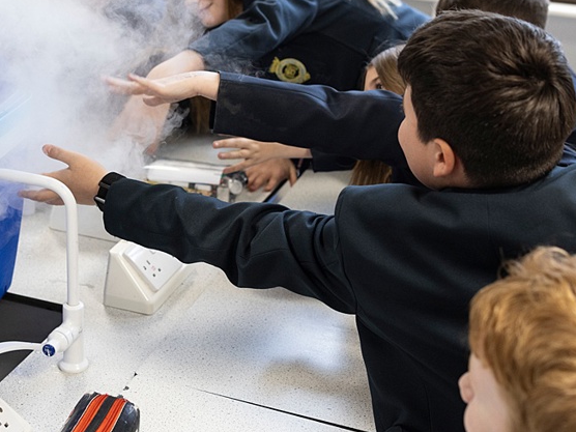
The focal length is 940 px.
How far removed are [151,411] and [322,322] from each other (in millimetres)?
365

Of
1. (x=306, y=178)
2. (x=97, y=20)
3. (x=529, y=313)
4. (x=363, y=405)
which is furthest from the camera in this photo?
(x=306, y=178)

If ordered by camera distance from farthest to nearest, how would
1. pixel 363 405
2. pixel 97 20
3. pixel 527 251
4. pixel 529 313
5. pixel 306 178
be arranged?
pixel 306 178 > pixel 97 20 > pixel 363 405 > pixel 527 251 > pixel 529 313

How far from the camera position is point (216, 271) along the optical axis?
1684 millimetres

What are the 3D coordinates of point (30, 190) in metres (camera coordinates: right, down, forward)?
(-0.40, -0.04, 1.43)

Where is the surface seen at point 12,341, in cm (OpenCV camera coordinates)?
(-41, 19, 138)

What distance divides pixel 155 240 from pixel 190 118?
3.39 feet

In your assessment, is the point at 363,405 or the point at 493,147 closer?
the point at 493,147

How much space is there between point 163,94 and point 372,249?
57 cm

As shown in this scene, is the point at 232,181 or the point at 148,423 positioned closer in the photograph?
the point at 148,423

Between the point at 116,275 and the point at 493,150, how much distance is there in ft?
2.24

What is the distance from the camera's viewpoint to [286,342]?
4.83 ft

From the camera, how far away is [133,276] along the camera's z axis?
150 cm

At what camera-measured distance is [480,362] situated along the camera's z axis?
32.1 inches

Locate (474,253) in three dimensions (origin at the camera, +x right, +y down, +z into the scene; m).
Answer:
(0.21, 0.04, 1.10)

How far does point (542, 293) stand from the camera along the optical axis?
77 centimetres

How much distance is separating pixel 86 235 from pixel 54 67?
1.34 ft

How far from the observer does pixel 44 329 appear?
57.3 inches

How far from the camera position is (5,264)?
58.5 inches

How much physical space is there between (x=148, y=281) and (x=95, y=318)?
0.10 meters

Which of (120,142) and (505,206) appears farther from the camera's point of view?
(120,142)

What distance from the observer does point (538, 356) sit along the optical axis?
2.42 feet

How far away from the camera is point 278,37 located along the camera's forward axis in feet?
6.76
